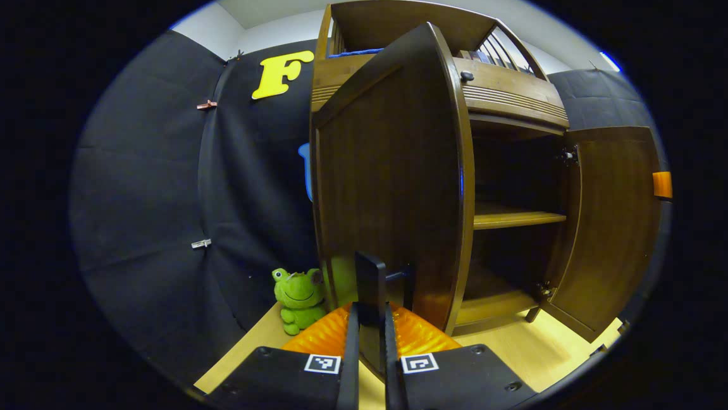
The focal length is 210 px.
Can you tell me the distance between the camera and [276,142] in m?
0.728

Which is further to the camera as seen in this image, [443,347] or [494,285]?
[494,285]

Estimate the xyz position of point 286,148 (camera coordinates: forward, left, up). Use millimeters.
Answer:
(733, 306, 255)

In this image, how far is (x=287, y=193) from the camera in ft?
2.506

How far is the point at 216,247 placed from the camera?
714mm

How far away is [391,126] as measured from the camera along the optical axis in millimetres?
148

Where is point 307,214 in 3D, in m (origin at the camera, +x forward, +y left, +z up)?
(0.778, 0.223, -0.041)

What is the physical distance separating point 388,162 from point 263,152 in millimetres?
745

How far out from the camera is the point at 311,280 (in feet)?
1.621

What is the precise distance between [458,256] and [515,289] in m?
0.595

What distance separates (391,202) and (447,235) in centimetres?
6.2

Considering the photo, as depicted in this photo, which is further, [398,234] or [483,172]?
[483,172]

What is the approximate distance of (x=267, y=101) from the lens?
69.9cm

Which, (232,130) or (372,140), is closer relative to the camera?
(372,140)

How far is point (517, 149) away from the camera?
49.6 centimetres

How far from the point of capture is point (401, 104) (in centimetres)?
13.3

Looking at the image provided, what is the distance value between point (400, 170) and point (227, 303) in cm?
105.8

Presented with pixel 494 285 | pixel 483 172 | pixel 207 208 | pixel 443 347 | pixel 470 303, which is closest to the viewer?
pixel 443 347

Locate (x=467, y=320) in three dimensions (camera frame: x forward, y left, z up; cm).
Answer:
(38.0, -25.7, -32.7)

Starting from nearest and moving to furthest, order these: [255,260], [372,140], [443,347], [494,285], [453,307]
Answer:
[443,347] < [453,307] < [372,140] < [494,285] < [255,260]

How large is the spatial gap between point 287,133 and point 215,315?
0.995 meters

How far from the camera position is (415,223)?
13.7 centimetres

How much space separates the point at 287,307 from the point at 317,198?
38.7 cm
